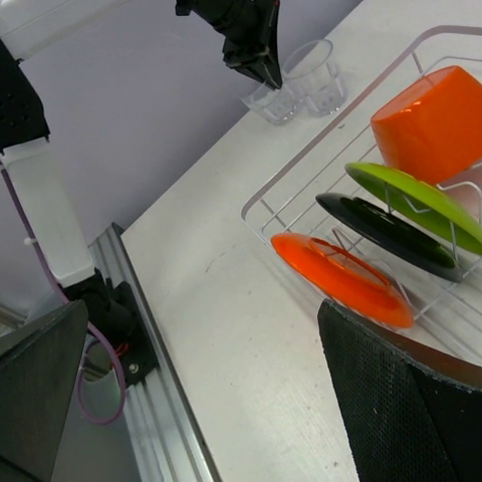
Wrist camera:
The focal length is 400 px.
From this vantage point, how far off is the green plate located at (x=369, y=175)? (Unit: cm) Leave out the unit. 34.8
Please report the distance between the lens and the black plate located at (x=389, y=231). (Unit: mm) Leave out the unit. 323
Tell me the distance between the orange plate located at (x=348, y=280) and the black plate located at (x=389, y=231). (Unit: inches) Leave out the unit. 2.1
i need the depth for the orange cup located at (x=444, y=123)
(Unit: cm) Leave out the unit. 35.1
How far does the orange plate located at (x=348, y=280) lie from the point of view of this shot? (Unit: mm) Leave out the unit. 324
